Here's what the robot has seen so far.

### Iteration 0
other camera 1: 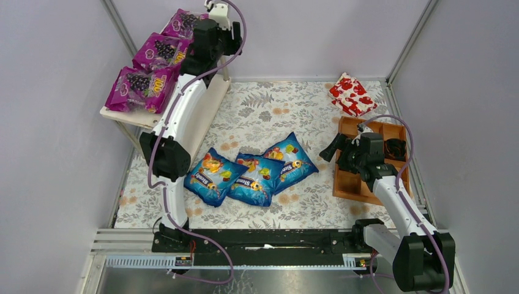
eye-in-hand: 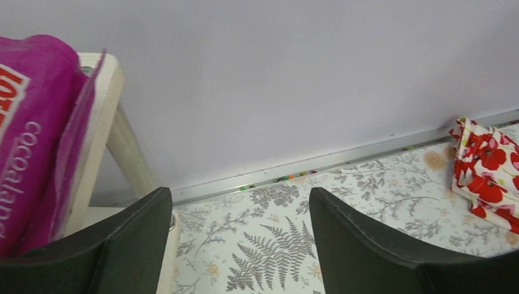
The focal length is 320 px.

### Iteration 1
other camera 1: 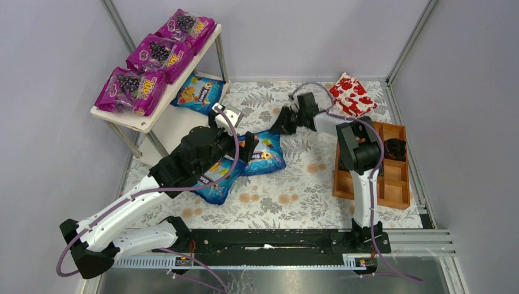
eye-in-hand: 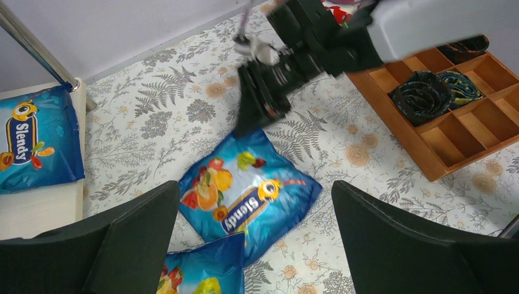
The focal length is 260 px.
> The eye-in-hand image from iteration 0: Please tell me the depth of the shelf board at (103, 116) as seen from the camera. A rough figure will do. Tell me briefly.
184 mm.
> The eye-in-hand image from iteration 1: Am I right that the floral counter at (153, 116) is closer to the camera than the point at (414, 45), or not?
No
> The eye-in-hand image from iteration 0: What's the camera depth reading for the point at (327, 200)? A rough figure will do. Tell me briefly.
That's 123 mm.
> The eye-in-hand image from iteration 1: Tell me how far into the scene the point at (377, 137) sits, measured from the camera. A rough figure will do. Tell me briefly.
The depth is 501 mm.
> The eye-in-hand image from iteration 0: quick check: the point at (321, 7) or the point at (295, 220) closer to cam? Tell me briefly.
The point at (321, 7) is closest.
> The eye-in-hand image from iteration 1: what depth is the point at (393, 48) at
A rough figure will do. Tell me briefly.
That's 285 mm.
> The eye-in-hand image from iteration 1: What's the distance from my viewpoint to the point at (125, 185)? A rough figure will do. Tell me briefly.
Depth: 463 mm.
